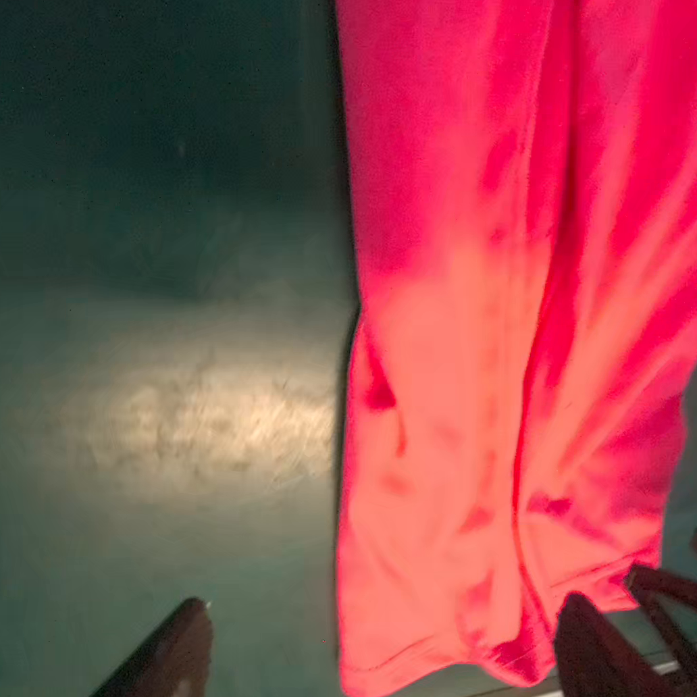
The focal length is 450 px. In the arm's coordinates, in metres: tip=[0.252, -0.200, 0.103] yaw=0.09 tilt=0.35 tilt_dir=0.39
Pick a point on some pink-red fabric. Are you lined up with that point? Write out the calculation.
Pink-red fabric: pixel (573, 50)
Where the gripper would land: (299, 388)
Error right in the picture ≈ 0.105 m
Error up in the picture ≈ 0.113 m
Picture right, in the arm's axes = (cos(yaw), sin(yaw)) = (cos(0.09), sin(0.09)) = (0.996, 0.090)
Picture up, in the arm's axes = (-sin(yaw), cos(yaw)) = (-0.090, 0.996)
Move = error right × picture right + error up × picture up = 0.105 × (0.996, 0.090) + 0.113 × (-0.090, 0.996) = (0.094, 0.122) m
New position = tip + move = (0.252, -0.200) + (0.094, 0.122) = (0.346, -0.078) m
Distance to move = √(0.094² + 0.122²) = 0.154 m
Lined up (within 0.02 m)? 0.154 ≥ 0.02, so no
